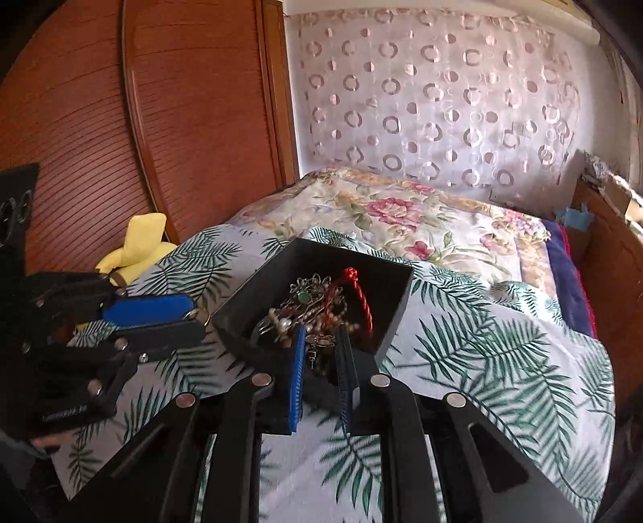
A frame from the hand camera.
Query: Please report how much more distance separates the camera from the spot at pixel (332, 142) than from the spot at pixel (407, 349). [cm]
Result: 174.1
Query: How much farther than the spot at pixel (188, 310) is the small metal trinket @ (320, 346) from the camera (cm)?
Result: 4.9
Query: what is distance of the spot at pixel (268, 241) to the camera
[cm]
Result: 36.3
